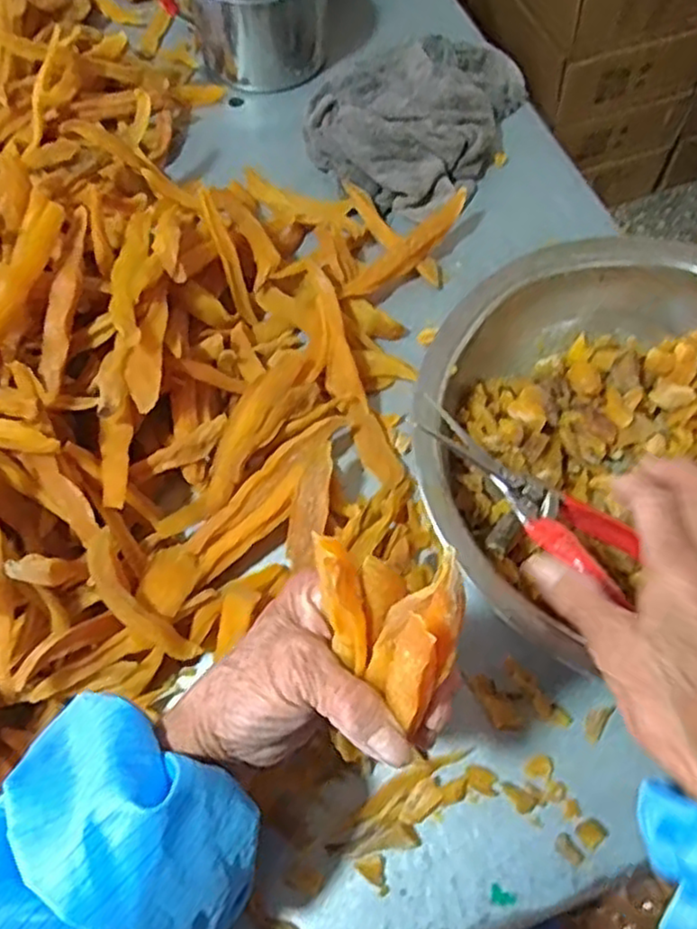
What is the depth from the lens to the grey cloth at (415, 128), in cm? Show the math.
Edge pixels: (308, 103), (524, 103)
Physical span across the view ≈ 19.5 cm
Apparent span = 524 − 308 = 216 px
Focal length ≈ 700 px
Distance = focal length × physical span ÷ apparent span = 700 × 19.5 ÷ 216 = 63.2 cm
